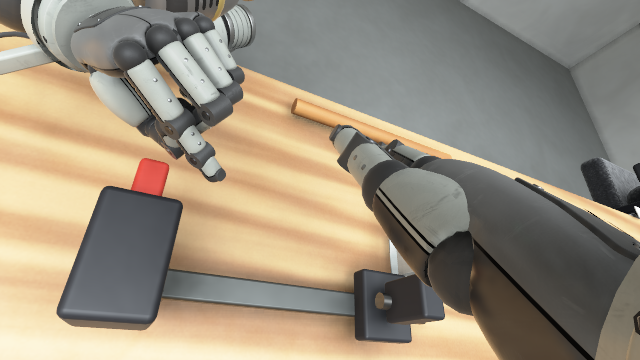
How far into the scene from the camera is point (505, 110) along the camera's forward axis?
2436 millimetres

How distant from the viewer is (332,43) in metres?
1.812

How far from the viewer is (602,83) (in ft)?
10.456

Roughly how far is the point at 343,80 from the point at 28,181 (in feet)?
5.130

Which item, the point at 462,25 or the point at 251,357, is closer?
the point at 251,357

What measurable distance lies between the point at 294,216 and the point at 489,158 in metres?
1.979

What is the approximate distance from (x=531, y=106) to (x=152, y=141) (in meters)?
3.010

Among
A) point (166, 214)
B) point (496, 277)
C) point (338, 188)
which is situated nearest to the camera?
point (496, 277)

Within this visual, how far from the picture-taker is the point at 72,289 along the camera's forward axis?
184 mm

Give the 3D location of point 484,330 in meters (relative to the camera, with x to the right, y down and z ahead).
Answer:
(0.030, 0.028, 0.062)

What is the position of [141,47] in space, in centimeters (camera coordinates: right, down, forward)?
(-8.6, -6.4, 16.3)

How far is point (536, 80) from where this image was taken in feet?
9.708

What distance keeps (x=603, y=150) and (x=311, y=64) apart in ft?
9.502

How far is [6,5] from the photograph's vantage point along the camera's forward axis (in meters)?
0.222

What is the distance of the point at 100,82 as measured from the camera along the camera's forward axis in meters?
0.190

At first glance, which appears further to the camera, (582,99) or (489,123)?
(582,99)

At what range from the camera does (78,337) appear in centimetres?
26.5

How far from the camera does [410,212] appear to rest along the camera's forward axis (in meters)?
0.085

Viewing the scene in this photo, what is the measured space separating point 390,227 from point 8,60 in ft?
0.852

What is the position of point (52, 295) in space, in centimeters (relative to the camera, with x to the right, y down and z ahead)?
(-21.2, 9.1, 26.9)

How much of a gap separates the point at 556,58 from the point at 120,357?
13.912 ft

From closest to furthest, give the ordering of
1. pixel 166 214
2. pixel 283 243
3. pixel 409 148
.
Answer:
pixel 409 148 → pixel 166 214 → pixel 283 243

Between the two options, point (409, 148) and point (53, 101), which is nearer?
point (409, 148)
